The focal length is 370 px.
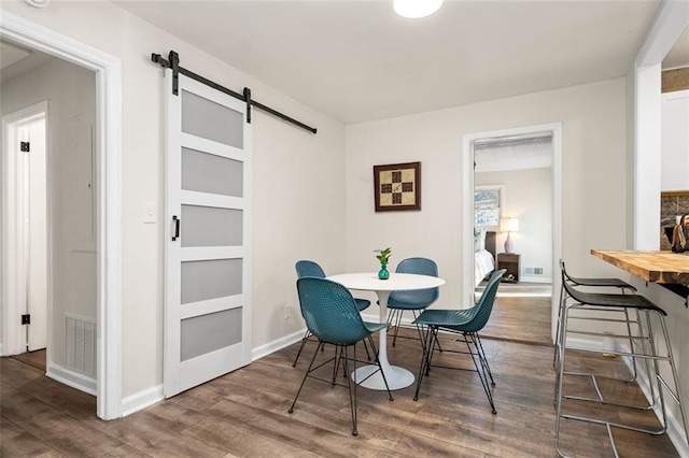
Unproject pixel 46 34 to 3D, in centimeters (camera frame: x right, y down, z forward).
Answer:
(-152, -99, 188)

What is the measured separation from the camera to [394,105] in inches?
156

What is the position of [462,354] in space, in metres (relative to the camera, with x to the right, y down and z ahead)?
(1.04, 1.10, 3.23)

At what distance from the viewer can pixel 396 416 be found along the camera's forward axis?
215cm

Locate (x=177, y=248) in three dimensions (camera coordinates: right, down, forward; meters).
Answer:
(-1.12, 0.13, 2.47)

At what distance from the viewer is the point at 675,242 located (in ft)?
7.13

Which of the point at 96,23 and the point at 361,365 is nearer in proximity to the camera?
the point at 96,23

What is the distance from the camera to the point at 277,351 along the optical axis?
3.40 m

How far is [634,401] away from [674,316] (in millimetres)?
721

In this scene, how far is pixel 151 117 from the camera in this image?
2371 mm

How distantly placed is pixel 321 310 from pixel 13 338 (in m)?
3.03

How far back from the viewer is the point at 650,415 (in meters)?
2.13

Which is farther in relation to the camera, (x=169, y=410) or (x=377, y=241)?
(x=377, y=241)

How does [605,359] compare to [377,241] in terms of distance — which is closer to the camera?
[605,359]

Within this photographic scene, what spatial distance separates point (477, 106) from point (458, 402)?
2.94m

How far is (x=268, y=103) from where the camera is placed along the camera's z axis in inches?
134

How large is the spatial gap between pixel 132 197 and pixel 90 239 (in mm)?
624

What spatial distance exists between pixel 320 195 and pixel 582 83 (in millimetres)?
2766

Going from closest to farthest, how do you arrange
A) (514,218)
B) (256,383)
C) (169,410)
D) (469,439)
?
(469,439) < (169,410) < (256,383) < (514,218)

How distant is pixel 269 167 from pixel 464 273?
2302mm

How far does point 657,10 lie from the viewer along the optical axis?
7.25 ft

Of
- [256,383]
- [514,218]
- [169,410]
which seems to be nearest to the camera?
[169,410]

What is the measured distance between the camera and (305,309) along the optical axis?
7.27 ft
